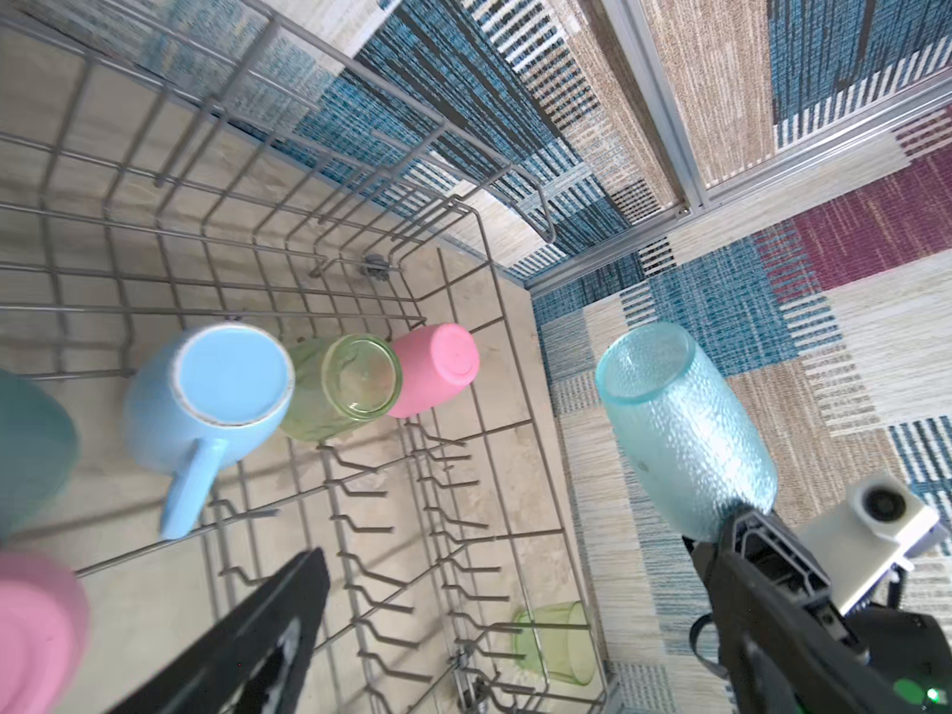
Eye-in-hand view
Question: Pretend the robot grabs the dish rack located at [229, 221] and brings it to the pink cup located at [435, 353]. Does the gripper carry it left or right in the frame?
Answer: Right.

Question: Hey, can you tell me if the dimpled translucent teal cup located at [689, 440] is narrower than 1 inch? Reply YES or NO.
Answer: NO.

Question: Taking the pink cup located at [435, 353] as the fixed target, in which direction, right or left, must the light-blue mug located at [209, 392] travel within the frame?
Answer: Right.

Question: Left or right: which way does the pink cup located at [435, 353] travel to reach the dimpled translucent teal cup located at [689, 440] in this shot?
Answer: Right.

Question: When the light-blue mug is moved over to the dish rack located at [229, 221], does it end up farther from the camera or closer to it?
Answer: Farther.

